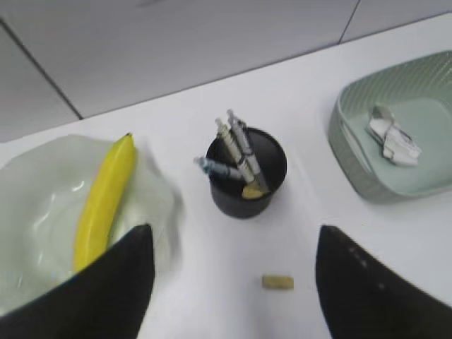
* **L/R offset from the gripper to the waste paper @ x=393, y=134:** 8.1 inches to the right
* **gripper approach distance the waste paper @ x=393, y=134:** 12.8 inches
